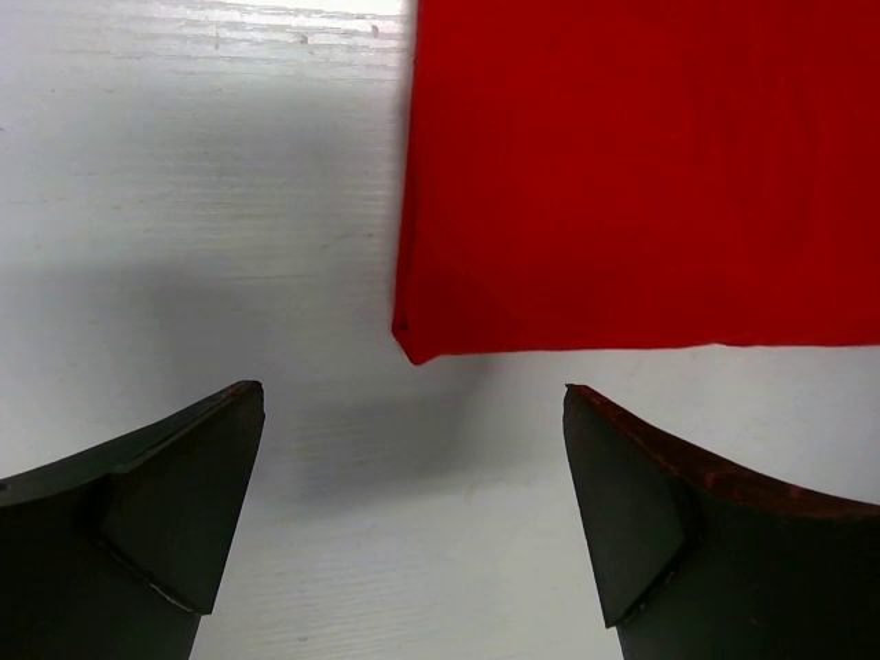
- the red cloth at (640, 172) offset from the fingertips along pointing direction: 6.1 centimeters.
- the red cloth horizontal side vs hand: Right.
